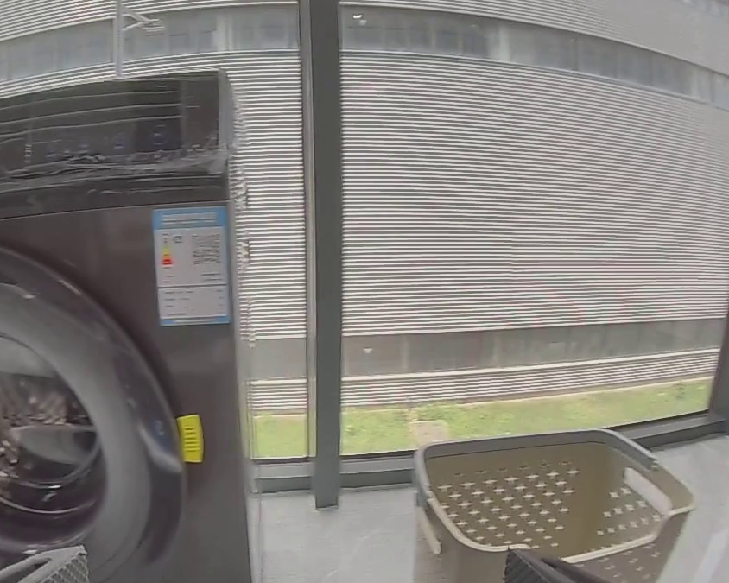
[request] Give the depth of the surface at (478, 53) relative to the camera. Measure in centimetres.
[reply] 100.0cm
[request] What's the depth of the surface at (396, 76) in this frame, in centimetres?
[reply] 97.2cm
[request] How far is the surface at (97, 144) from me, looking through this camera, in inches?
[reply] 13.5in
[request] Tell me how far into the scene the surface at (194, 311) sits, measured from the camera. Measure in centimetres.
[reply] 39.2cm
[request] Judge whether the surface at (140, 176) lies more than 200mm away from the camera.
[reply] yes
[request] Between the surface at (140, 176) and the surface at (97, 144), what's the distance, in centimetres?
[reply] 5.0cm
